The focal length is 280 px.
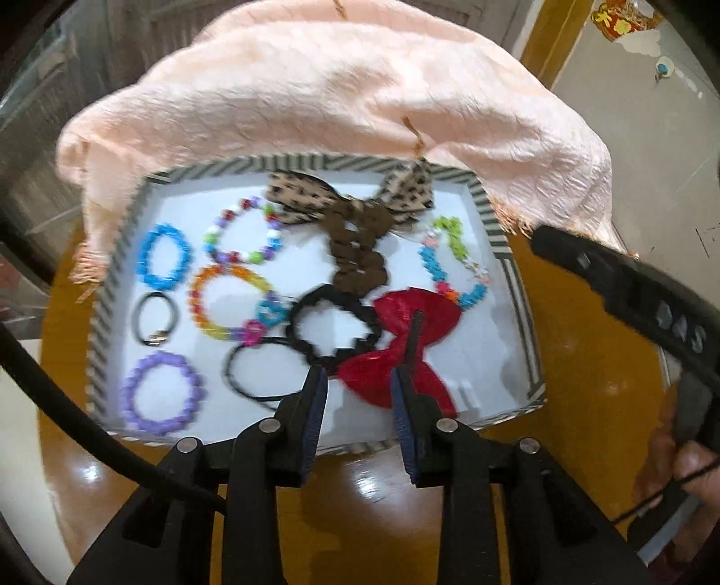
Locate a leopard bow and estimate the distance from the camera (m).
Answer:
(305,194), 0.199 m

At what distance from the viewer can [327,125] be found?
0.217 meters

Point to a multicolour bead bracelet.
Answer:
[455,266]

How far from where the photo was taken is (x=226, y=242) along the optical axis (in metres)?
0.209

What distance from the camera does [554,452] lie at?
17.9 centimetres

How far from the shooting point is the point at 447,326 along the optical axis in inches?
7.89

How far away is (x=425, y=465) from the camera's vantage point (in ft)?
0.219

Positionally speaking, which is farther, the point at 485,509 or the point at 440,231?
the point at 440,231

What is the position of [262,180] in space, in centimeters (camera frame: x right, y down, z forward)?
(-9.2, -11.4, 22.9)

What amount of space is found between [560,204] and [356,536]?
15.01 inches

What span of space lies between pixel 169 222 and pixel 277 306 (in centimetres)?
14.7

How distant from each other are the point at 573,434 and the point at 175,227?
1.389 feet

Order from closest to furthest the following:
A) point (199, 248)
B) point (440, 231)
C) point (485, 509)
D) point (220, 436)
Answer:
1. point (485, 509)
2. point (220, 436)
3. point (199, 248)
4. point (440, 231)

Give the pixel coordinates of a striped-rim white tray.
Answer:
(508,266)

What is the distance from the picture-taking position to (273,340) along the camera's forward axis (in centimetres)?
18.4

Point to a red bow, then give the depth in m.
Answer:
[406,356], 0.174 m

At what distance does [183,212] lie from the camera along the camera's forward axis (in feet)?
0.701

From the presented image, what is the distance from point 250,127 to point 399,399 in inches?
9.97

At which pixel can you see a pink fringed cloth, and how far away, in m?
(337, 99), 0.205 m

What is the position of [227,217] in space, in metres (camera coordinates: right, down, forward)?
(-0.117, -0.074, 0.213)

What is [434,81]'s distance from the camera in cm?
21.7

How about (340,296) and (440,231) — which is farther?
(440,231)
